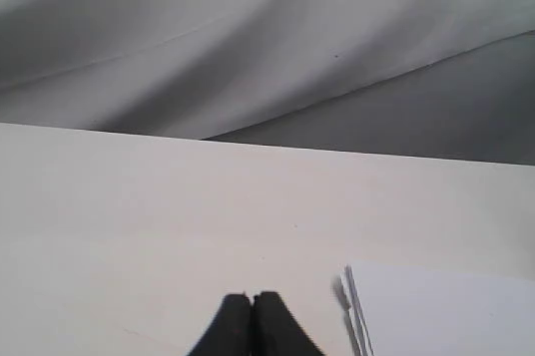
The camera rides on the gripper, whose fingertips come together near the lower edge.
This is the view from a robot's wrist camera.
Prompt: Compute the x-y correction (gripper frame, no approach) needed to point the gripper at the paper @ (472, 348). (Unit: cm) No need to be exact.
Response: right: 18 centimeters; down: 16 centimeters

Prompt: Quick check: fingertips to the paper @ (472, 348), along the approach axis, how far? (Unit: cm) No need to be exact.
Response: 23 centimeters

